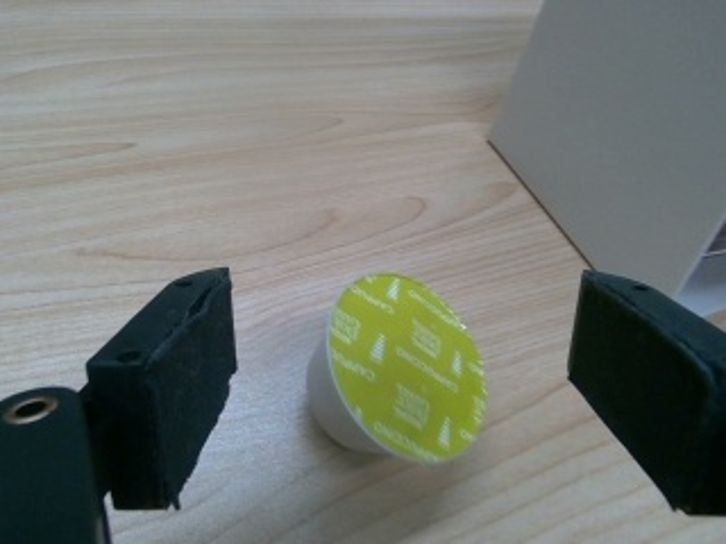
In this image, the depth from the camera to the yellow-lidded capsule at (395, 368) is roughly 5.2in.
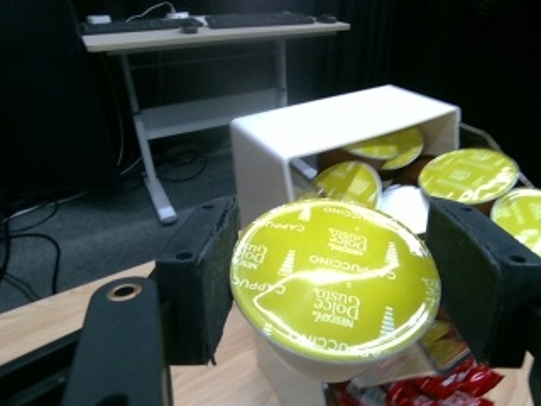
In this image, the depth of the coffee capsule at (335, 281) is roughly 3.3in.
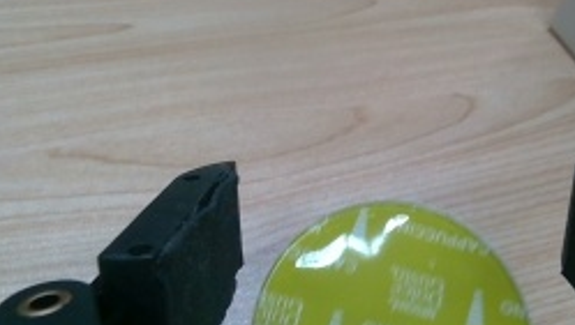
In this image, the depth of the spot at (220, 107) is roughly 6.8in.
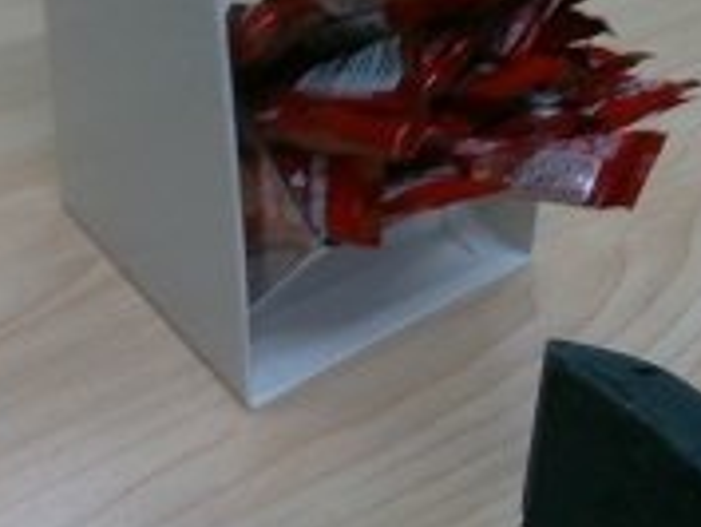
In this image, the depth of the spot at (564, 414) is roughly 3.9in.
